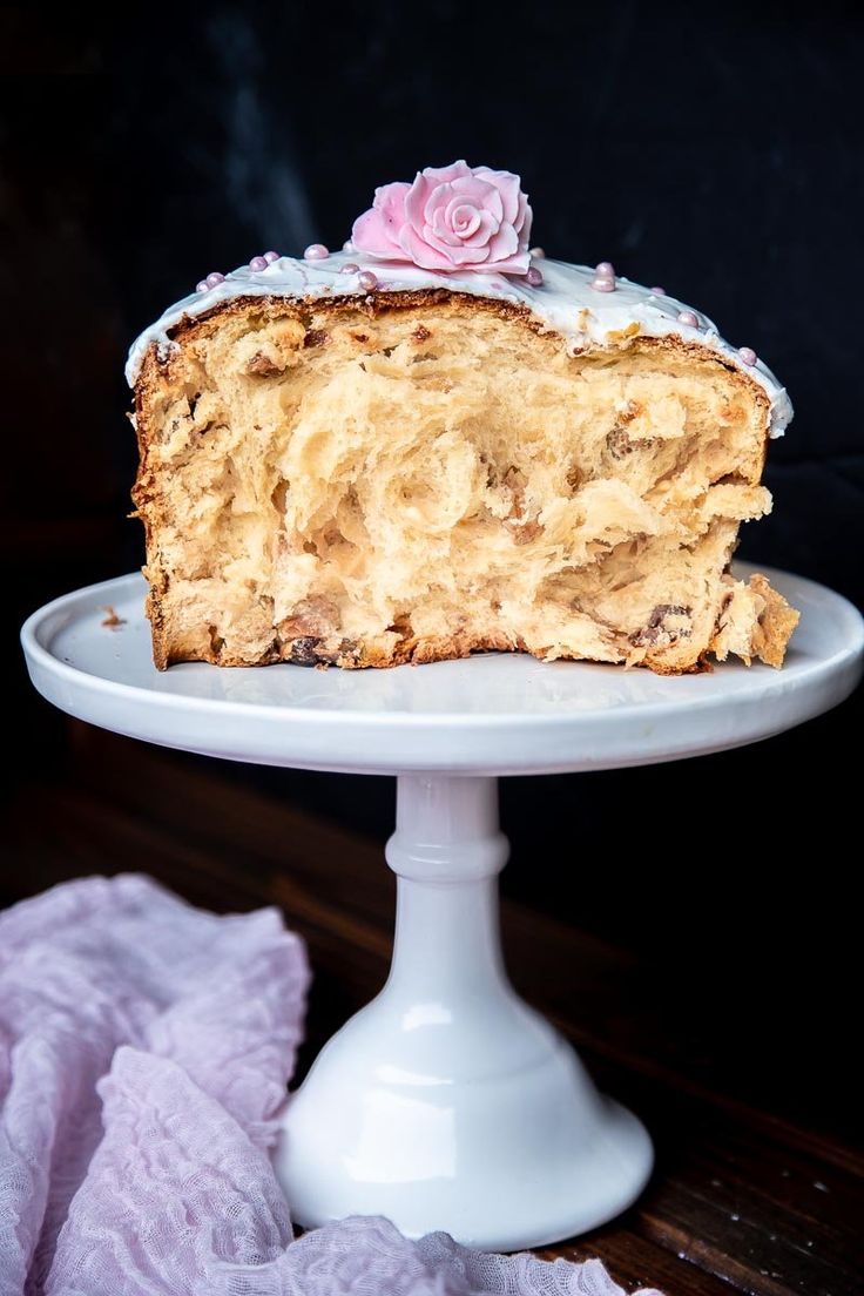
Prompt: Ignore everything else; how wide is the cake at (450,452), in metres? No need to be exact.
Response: The cake at (450,452) has a width of 0.16 m.

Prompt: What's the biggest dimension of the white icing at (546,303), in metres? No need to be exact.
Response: In the real world, the longest dimension of the white icing at (546,303) is about 0.15 m.

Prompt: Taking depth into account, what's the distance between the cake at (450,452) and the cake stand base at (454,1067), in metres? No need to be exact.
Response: The estimated distance from the cake stand base at (454,1067) to the cake at (450,452) is 0.16 m.

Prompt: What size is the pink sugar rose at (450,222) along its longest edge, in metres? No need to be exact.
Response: The estimate for the length of the pink sugar rose at (450,222) is 0.04 m.

